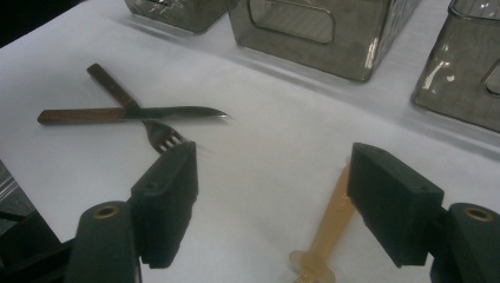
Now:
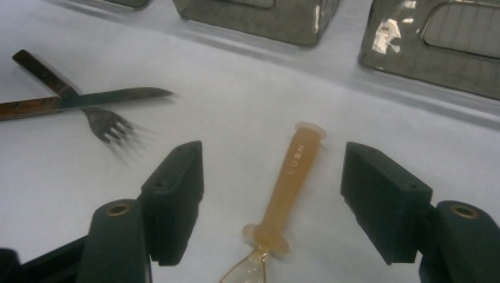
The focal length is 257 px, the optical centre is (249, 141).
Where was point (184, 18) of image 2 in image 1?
[240, 45]
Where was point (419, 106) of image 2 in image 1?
[476, 151]
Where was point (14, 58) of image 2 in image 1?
[88, 70]
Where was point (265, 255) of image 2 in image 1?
out of view
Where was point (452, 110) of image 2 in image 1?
out of view
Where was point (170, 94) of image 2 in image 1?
[224, 115]
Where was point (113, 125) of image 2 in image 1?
[169, 139]
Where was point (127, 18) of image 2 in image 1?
[188, 41]
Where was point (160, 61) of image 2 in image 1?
[216, 84]
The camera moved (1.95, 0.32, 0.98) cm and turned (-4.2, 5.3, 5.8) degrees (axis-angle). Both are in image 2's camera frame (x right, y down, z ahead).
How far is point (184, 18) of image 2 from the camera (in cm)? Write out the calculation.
Match in image 1: (240, 45)
Lens distortion: small
Corrected for the turn = (240, 45) rotated by (4.2, -5.3, -5.8) degrees = (204, 25)
Parallax in x = 204 - 184 = 20 px
Pixels from centre = 204 - 249 = -45 px
Depth = (focal length * move right - pixels from centre * move ahead) / parallax = (257 * 1.95 - (-45) * 0.98) / 20 = (501.15 - (-44.1)) / 20 = 545.25 / 20 = 27.3 cm
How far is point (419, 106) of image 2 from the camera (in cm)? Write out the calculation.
Match in image 1: (476, 151)
Lens distortion: small
Corrected for the turn = (476, 151) rotated by (4.2, -5.3, -5.8) degrees = (436, 112)
Parallax in x = 436 - 419 = 17 px
Pixels from centre = 436 - 249 = 187 px
Depth = (focal length * move right - pixels from centre * move ahead) / parallax = (257 * 1.95 - 187 * 0.98) / 17 = (501.15 - 183.26) / 17 = 317.89 / 17 = 18.7 cm
